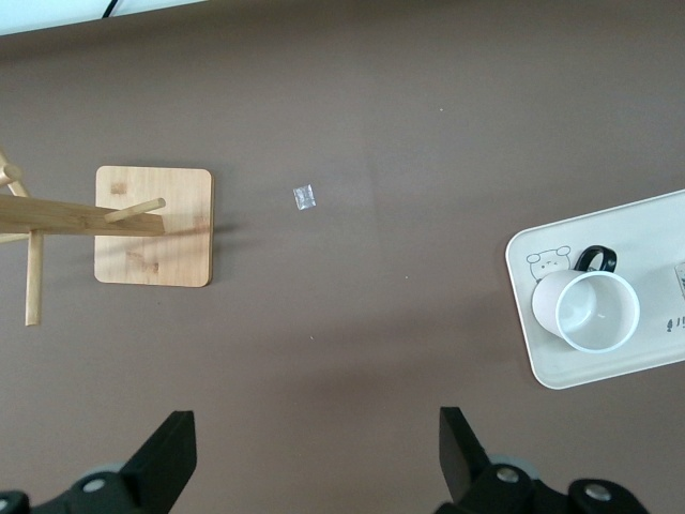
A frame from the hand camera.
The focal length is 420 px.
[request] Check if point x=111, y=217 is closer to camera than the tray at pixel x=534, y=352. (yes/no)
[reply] yes
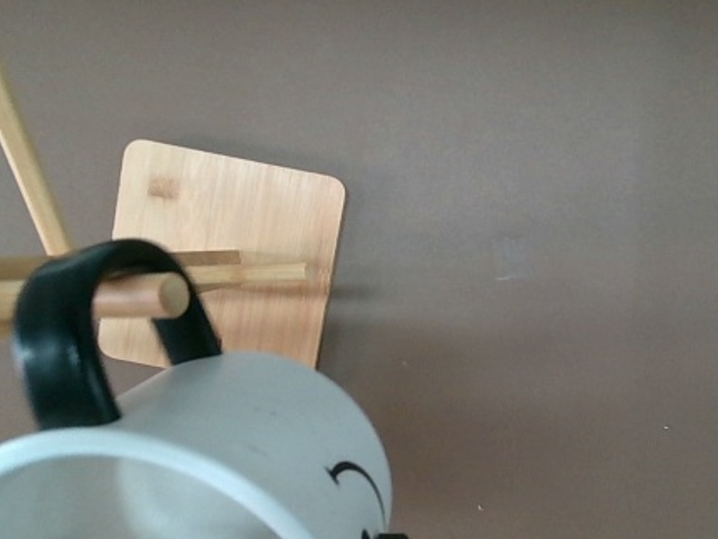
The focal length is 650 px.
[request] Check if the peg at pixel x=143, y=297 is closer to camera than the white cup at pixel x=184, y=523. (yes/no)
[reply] yes
